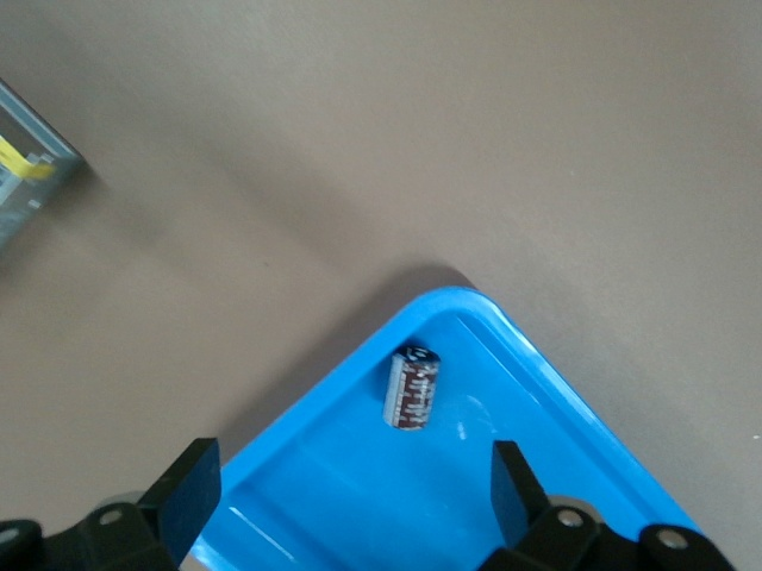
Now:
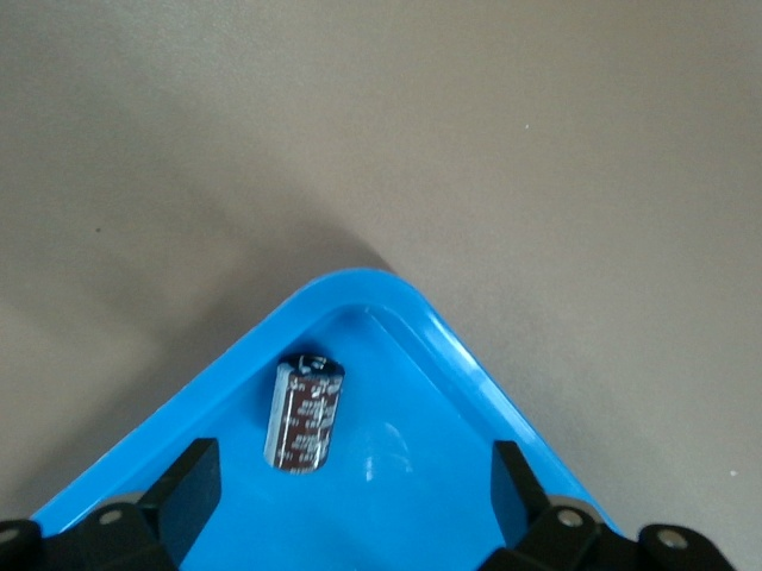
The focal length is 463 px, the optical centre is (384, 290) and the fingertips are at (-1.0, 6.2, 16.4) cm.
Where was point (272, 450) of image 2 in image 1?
[390, 414]
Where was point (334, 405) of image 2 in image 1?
[434, 382]
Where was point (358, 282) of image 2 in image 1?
[448, 296]
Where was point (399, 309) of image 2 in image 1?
[480, 315]
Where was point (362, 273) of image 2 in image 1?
[451, 290]
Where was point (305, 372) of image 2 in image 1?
[413, 360]
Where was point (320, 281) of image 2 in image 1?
[421, 298]
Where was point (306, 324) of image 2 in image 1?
[412, 327]
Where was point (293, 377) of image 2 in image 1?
[405, 363]
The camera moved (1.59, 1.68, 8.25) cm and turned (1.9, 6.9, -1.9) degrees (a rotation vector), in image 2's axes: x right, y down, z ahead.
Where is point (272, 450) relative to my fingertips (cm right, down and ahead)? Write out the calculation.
Match in image 1: (390, 414)
Lens distortion: small
With the camera's turn undone = (390, 414) rotated by (-1.9, -6.9, 1.9) degrees = (329, 431)
Parallax in x = 329 - 272 = 57 px
Pixels from centre = 329 - 384 = -55 px
Depth = (focal length · move right - pixels from centre · move ahead) / parallax = (463 · 1.59 - (-55) · 8.25) / 57 = (736.17 - (-453.75)) / 57 = 1189.92 / 57 = 20.9 cm
Right of the camera = (x - centre x) · depth / focal length = (272 - 384) · 20.9 / 463 = -5.1 cm
Down from the camera = (y - centre y) · depth / focal length = (450 - 290) · 20.9 / 463 = 7.2 cm
Offset = (right, down, depth) - fingertips = (-5.1, 7.2, 20.9) - (-1.0, 6.2, 16.4) = (-4.1, 1.0, 4.5) cm
Between the fingers? no
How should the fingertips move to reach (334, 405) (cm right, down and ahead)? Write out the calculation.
Match in image 1: (434, 382)
Lens distortion: small
With the camera's turn undone = (434, 382) rotated by (-1.9, -6.9, 1.9) degrees = (375, 398)
Parallax in x = 375 - 334 = 41 px
Pixels from centre = 375 - 384 = -9 px
Depth = (focal length · move right - pixels from centre · move ahead) / parallax = (463 · 1.59 - (-9) · 8.25) / 41 = (736.17 - (-74.25)) / 41 = 810.42 / 41 = 19.8 cm
Right of the camera = (x - centre x) · depth / focal length = (334 - 384) · 19.8 / 463 = -2.1 cm
Down from the camera = (y - centre y) · depth / focal length = (405 - 290) · 19.8 / 463 = 4.9 cm
Offset = (right, down, depth) - fingertips = (-2.1, 4.9, 19.8) - (-1.0, 6.2, 16.4) = (-1.1, -1.3, 3.4) cm
Between the fingers? no
